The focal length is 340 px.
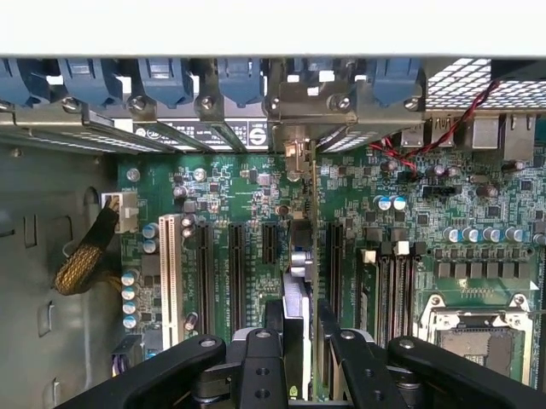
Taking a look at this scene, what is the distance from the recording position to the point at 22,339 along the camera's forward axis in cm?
14.0

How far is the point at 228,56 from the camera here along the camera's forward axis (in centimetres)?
6.0

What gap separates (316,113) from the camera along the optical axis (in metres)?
0.102

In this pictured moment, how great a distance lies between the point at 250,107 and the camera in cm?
10.0

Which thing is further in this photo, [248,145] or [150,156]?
[150,156]

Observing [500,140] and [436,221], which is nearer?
[500,140]

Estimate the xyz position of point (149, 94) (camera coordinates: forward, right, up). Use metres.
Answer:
(0.090, -0.033, 0.031)

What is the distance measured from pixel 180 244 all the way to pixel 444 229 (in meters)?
0.168

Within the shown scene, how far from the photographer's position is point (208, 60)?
0.297 feet

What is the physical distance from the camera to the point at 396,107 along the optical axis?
0.099m

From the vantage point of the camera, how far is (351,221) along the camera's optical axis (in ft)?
0.696

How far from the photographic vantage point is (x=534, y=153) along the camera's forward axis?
0.693ft

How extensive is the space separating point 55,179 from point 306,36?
0.503 ft

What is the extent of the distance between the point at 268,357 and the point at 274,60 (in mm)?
83

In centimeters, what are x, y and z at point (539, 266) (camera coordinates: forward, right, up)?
(21.7, 17.4, -3.8)

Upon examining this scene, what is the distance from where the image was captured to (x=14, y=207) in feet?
0.447

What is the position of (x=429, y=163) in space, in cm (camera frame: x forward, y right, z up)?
(20.9, 9.8, 2.8)

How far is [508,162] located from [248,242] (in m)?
0.170

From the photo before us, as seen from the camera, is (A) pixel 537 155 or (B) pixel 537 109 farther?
(A) pixel 537 155

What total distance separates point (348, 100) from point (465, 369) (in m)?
0.080

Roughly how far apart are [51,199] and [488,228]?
9.85 inches
